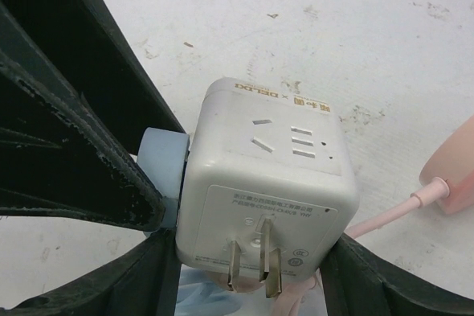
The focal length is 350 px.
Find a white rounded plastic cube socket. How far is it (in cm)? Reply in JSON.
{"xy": [270, 172], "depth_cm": 10.5}
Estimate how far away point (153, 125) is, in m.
0.137
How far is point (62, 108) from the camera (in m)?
0.087
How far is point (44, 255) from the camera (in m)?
0.285
